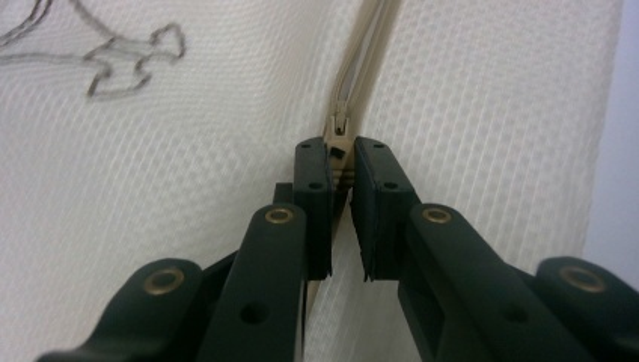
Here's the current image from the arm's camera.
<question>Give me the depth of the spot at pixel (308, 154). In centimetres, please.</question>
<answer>9.9 centimetres</answer>
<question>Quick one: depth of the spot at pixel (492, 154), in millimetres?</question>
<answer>122 millimetres</answer>
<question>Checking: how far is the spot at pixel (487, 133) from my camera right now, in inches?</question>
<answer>4.9 inches</answer>
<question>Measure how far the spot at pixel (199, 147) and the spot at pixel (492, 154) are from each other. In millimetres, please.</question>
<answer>116 millimetres</answer>
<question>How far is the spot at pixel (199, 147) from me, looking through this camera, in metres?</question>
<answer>0.138 metres</answer>
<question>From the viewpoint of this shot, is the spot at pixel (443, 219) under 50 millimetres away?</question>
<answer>no</answer>
